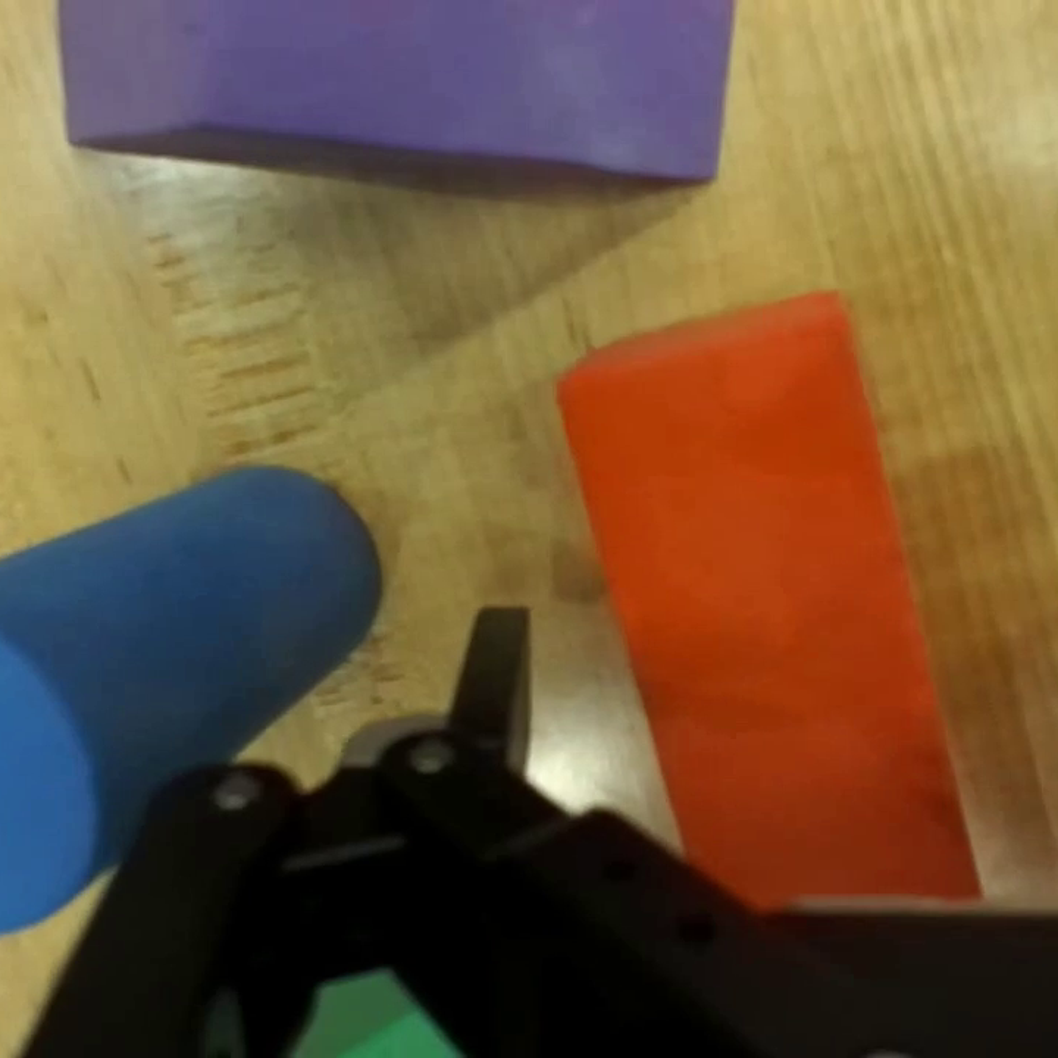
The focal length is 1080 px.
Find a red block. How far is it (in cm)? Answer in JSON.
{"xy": [766, 587], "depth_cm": 13.2}
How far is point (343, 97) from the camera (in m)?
0.124
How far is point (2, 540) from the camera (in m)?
0.196
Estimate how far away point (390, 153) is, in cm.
13.5
